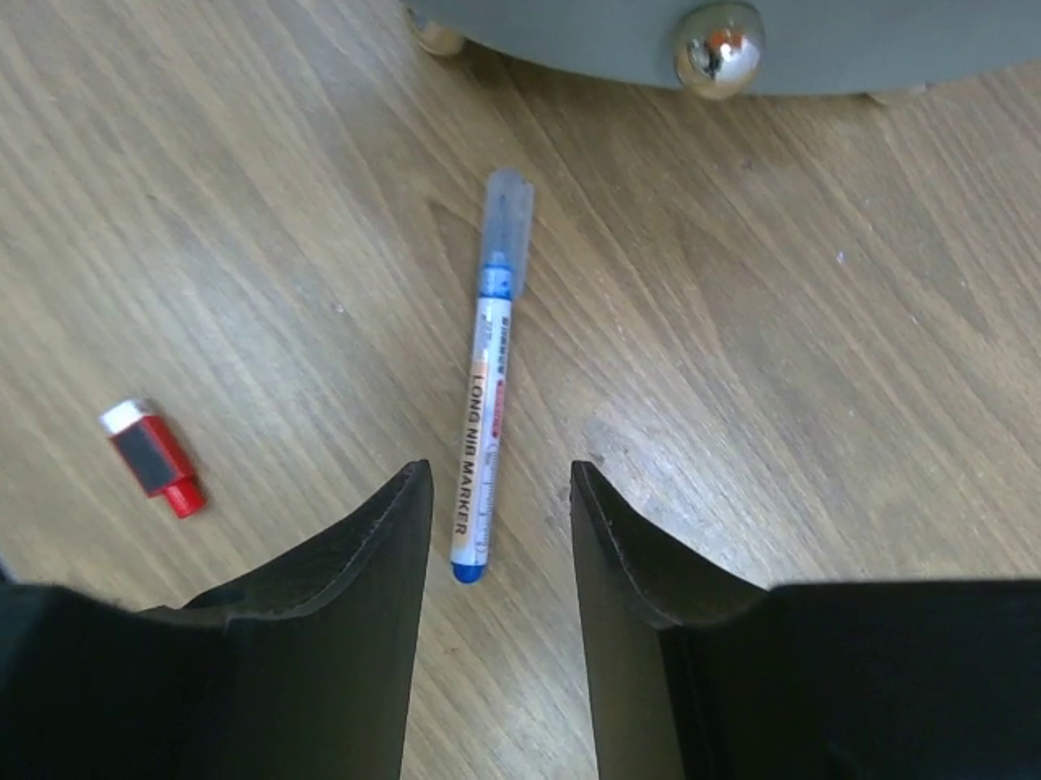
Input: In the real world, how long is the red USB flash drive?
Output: Around 4.2 centimetres, longest side.
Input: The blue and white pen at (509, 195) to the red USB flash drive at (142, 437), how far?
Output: My estimate is 14.1 centimetres.
